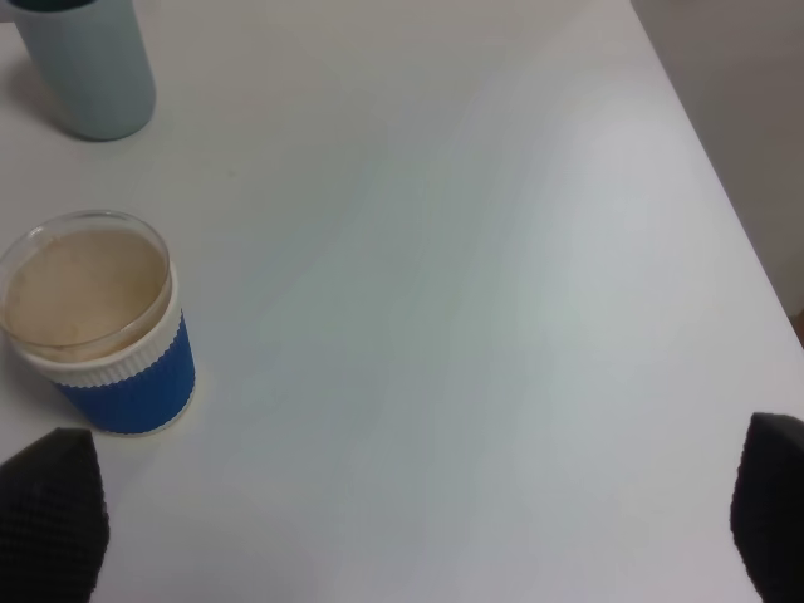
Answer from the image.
> For a straight-on approach to the teal cup at (86, 69), what lateral and vertical repositioning does the gripper need first? (Unit: inches) Leave out the unit. Use signs: + is right and down.
-7.0, -1.0
> What forward advance puts the fingertips level with the teal cup at (86, 69)? (Unit: inches) Leave out the unit.
14.9
